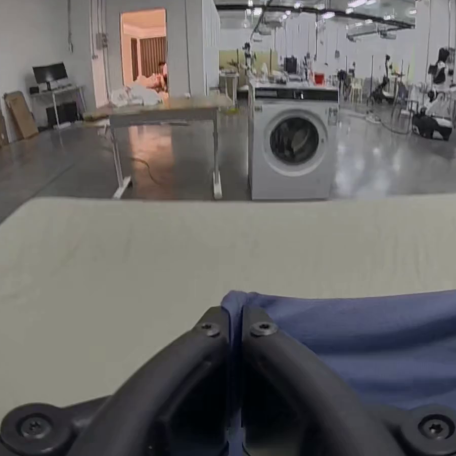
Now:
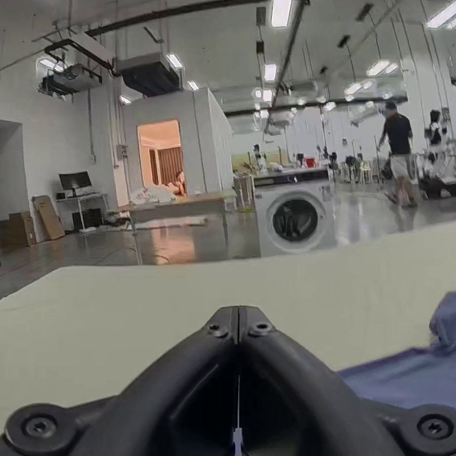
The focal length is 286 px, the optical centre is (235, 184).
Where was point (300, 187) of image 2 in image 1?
[304, 105]
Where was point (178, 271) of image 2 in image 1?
[166, 212]
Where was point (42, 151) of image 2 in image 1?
[15, 43]
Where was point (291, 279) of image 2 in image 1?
[316, 245]
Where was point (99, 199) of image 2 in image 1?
[75, 92]
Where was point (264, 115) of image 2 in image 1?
[257, 12]
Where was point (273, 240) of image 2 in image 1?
[268, 160]
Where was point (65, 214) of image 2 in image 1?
[39, 109]
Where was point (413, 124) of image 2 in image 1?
[415, 55]
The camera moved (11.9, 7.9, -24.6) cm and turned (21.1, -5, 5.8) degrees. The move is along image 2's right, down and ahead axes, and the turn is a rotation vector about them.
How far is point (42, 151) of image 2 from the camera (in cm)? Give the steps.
Match in image 1: (15, 43)
Lens distortion: too large to triangulate
Depth by eye ~ 503.8 cm
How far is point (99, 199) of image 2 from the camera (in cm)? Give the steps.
Match in image 1: (75, 92)
Lens distortion: too large to triangulate
Depth by eye ~ 641.9 cm
